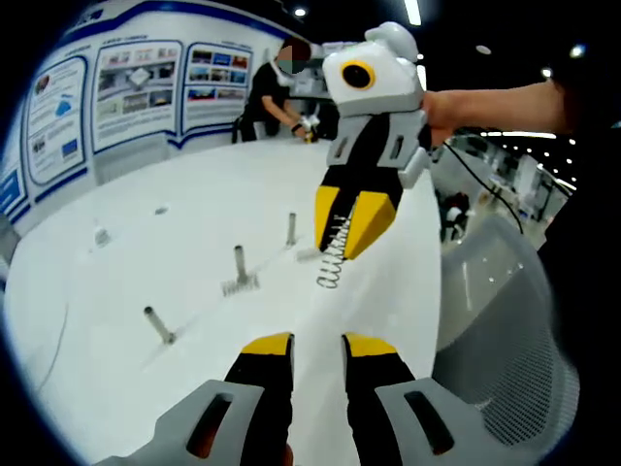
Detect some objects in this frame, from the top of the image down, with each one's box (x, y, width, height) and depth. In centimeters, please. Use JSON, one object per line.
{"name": "metal peg", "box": [286, 213, 10, 34], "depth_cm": 35.4}
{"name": "metal peg", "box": [234, 245, 14, 38], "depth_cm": 26.4}
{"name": "metal peg", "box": [144, 307, 32, 38], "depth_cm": 16.2}

